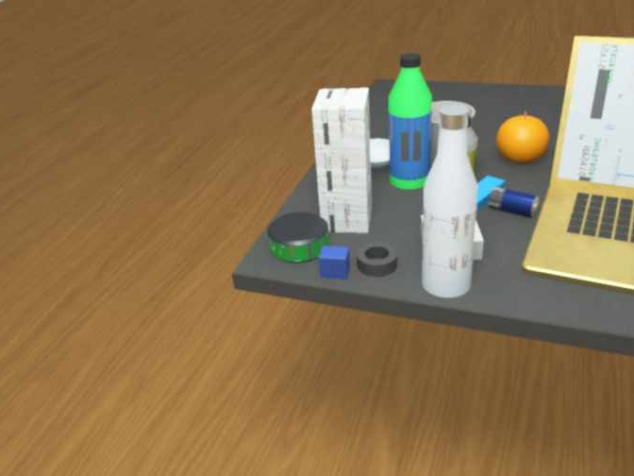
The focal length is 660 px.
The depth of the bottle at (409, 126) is 99 centimeters.
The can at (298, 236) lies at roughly 89 centimeters from the camera.
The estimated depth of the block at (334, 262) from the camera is 85 centimeters.
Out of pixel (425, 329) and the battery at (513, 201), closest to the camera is the battery at (513, 201).
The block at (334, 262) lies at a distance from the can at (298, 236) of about 7 centimeters.
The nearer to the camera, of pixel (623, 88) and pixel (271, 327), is pixel (623, 88).
